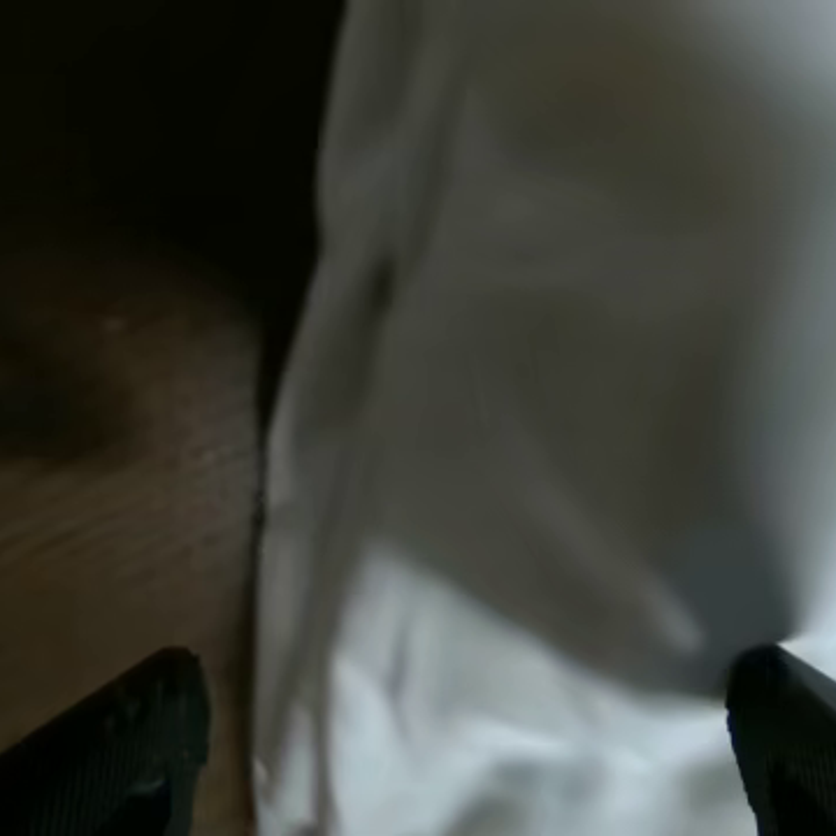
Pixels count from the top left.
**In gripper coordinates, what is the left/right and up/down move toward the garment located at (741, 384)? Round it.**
The gripper should go 5 cm right and 2 cm up.

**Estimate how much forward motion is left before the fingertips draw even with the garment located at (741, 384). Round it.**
5 cm or so.

